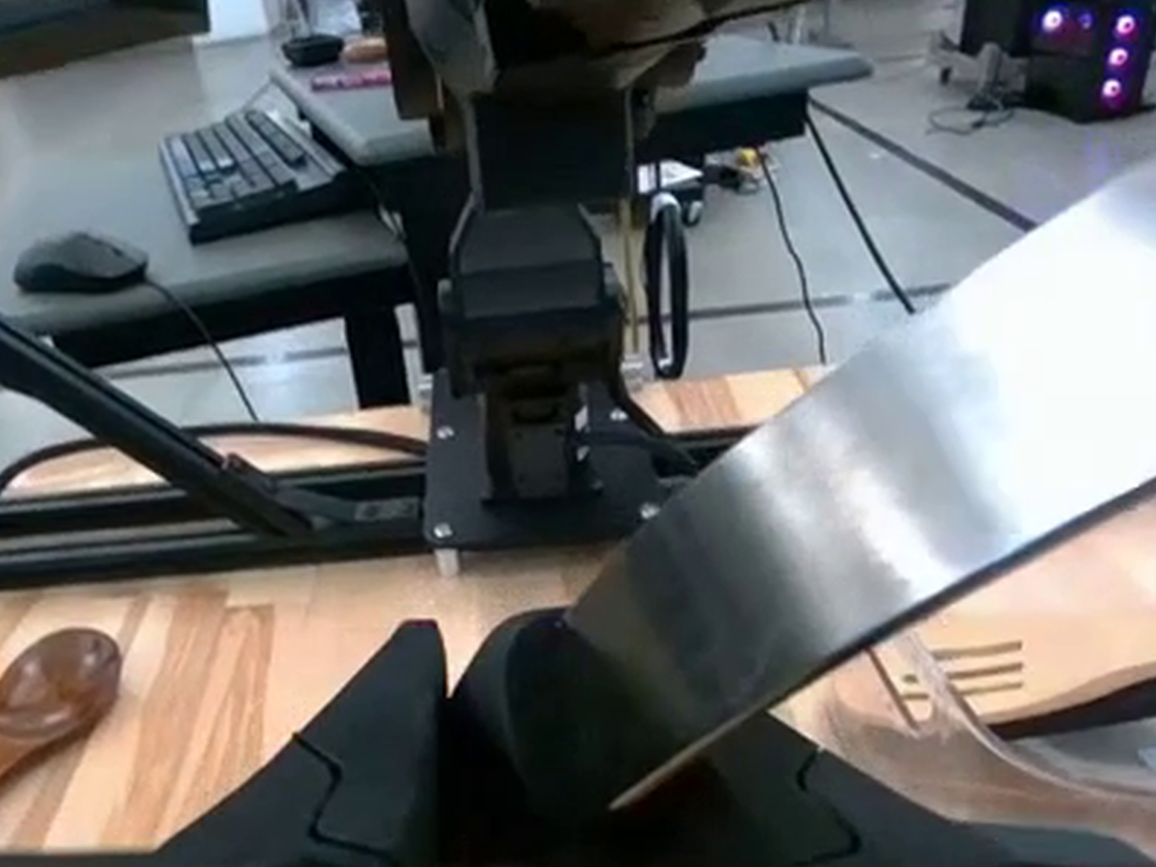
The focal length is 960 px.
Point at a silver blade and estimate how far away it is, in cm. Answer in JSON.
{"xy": [1148, 328], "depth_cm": 5.4}
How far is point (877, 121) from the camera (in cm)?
439.0
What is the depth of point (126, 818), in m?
0.39
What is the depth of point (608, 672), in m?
0.08
